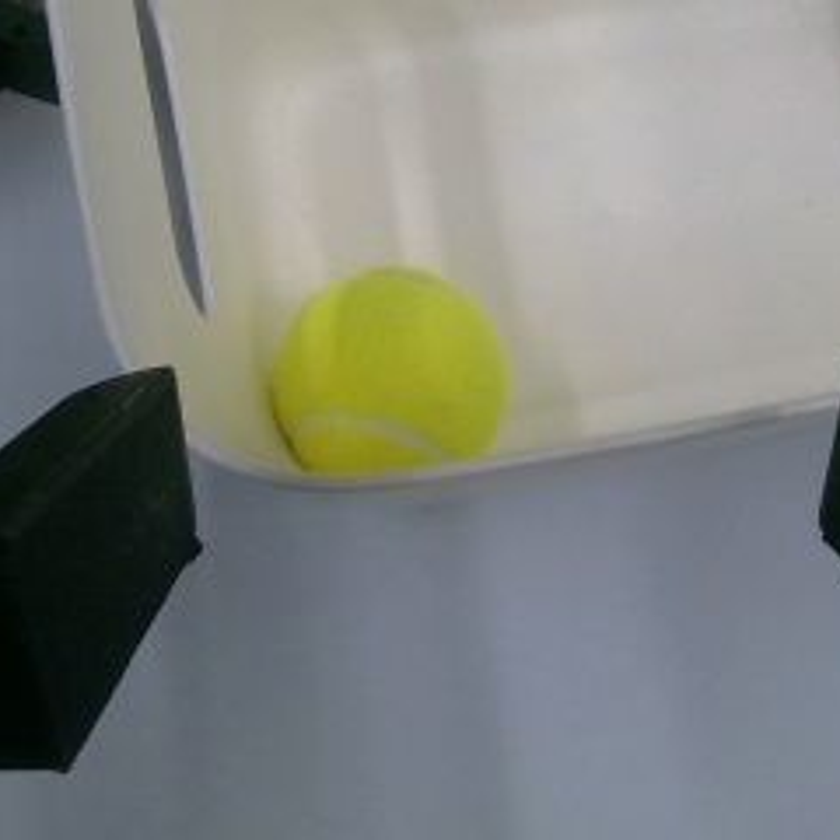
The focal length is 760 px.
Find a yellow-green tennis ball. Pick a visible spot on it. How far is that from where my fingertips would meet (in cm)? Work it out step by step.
Where the fingertips would meet: pixel (513, 463), depth ≈ 11.2 cm
Yellow-green tennis ball: pixel (390, 362), depth ≈ 20.4 cm
Ahead = object depth - fingertip depth = 20.4 - 11.2 = 9.2 cm
Right of the fingertips ≈ -2.6 cm
Down from the fingertips ≈ -2.2 cm
Total distance = sqrt(ahead^2 + right^2 + down^2) = sqrt(9.2^2 + (-2.6)^2 + (-2.2)^2) = 9.8 cm
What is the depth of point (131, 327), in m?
0.12
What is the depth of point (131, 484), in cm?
8.3
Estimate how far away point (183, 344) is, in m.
0.14
